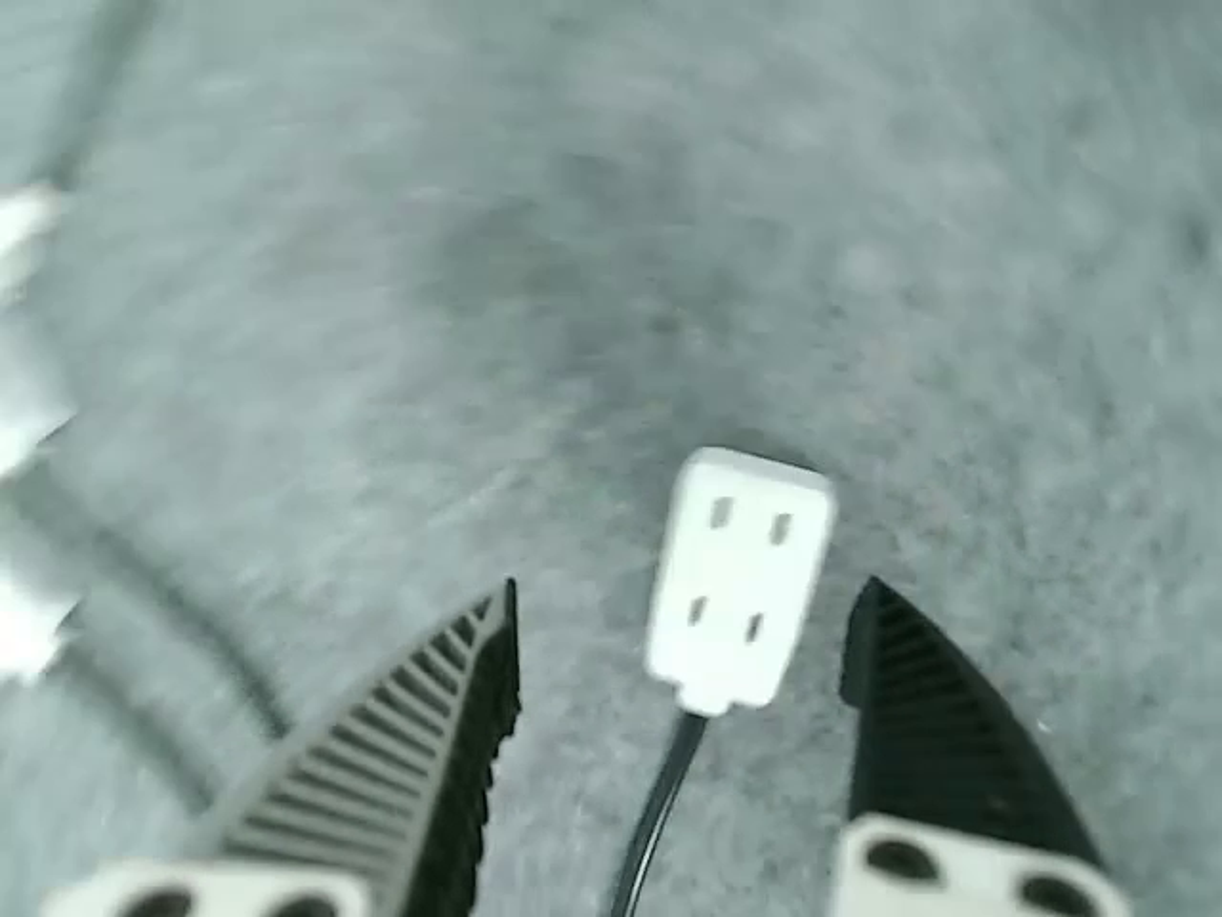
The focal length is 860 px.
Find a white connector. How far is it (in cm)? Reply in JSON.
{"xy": [749, 530], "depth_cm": 15.6}
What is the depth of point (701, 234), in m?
0.160
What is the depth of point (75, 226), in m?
0.175
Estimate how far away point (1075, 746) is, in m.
0.183
